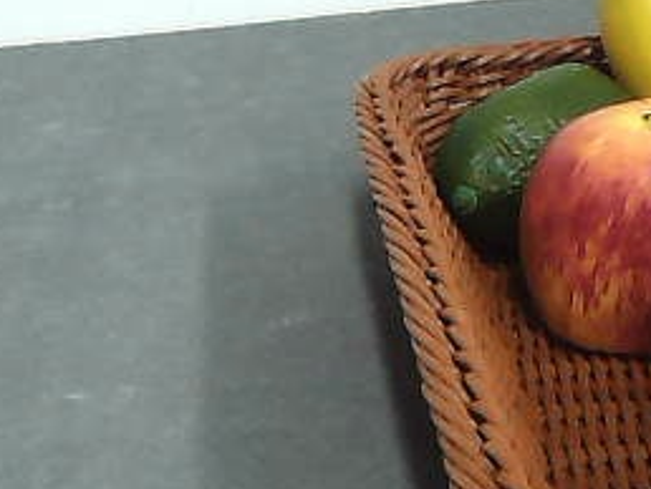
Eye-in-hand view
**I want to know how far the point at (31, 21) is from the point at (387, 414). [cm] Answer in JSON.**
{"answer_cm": 45}

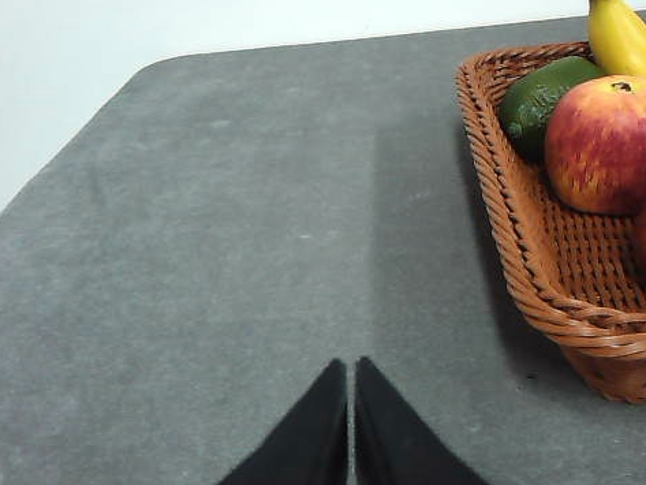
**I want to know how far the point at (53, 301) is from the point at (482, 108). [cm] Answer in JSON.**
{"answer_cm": 27}

